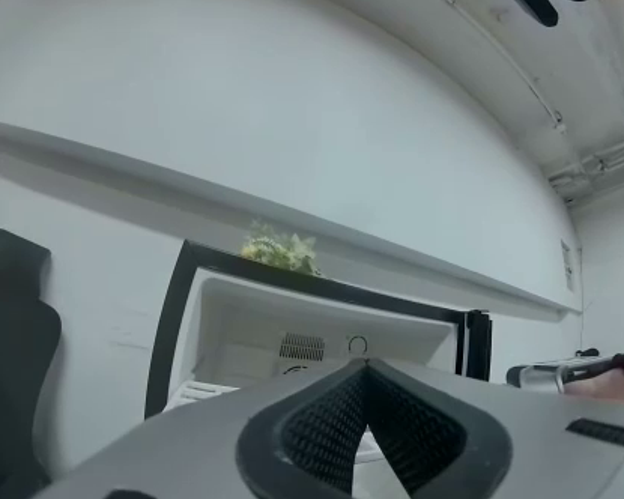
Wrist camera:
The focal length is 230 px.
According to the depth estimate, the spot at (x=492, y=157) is 1137 mm from the camera.
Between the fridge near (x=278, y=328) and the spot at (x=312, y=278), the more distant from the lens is the fridge near (x=278, y=328).
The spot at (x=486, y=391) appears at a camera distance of 58 mm.
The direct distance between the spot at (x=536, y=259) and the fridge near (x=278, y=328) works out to 1674 mm.
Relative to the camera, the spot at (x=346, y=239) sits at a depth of 770 mm.
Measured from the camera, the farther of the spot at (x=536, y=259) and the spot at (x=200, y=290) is the spot at (x=536, y=259).
